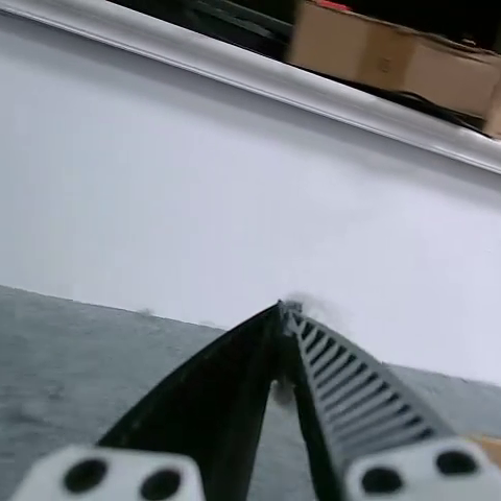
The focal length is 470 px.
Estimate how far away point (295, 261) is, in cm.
47.3
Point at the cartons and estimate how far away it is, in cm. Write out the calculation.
Position in the image: (403, 57)
Opposite edges: (297, 29), (493, 88)
Span in the image = sqrt((493 - 297)^2 + (88 - 29)^2) = 205 px
True span: about 19.3 cm
Distance from the camera = focal length * true span / span in the image = 470 * 19.3 / 205 = 44.2 cm
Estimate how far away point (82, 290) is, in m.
0.442
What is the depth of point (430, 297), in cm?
51.4
